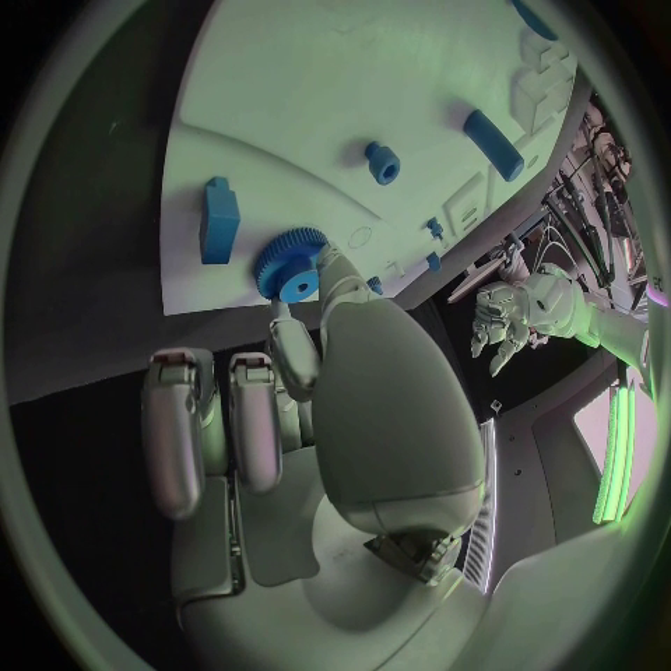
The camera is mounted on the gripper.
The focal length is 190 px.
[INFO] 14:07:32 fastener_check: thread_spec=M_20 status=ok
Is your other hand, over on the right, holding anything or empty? It looks empty.
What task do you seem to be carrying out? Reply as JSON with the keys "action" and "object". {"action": "grasping or handling", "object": "blue gear"}
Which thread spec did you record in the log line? The recorded thread spec is M_20.
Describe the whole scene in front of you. My pale robotic hand is pinching a toothed blue part at the edge of a light-coloured work surface. Other blue parts, including a block-like piece and a cylinder, are spread across the surface. A second robotic hand is visible to the right, with cluttered equipment and a glowing green light beyond it.
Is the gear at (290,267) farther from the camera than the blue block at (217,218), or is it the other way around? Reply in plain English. When the gear at (290,267) and the blue block at (217,218) are compared by camera distance, the farther is the gear.
